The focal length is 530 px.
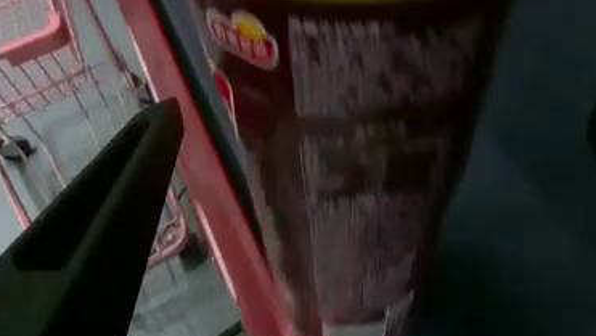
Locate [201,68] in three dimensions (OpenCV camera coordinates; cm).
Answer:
(-5.9, -6.3, 33.8)

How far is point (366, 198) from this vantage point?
0.363ft

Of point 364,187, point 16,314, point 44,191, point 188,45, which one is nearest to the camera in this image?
point 16,314

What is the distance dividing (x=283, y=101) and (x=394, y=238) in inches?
1.98

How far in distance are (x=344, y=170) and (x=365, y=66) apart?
0.091 feet

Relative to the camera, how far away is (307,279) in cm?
14.5

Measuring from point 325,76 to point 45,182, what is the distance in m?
1.463

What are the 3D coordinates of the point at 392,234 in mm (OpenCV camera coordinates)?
(23, 15, 123)

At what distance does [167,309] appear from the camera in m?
1.220

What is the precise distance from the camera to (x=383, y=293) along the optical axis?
14.6 centimetres

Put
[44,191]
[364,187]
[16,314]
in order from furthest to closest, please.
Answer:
[44,191] > [364,187] > [16,314]

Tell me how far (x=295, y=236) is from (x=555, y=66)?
0.864 feet

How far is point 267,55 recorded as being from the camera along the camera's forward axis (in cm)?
8.4

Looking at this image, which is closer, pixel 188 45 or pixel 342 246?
pixel 342 246

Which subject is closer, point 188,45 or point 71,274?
point 71,274

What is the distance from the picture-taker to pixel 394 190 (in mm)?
109

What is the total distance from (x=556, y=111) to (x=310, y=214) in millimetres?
239

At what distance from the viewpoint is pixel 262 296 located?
258mm

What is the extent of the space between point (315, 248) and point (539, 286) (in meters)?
0.161

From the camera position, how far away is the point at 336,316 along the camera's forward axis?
0.156 meters

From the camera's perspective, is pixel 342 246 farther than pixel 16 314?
Yes

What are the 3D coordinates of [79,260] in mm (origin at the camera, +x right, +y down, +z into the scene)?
(-33, 14, 84)

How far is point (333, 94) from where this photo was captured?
0.087 m
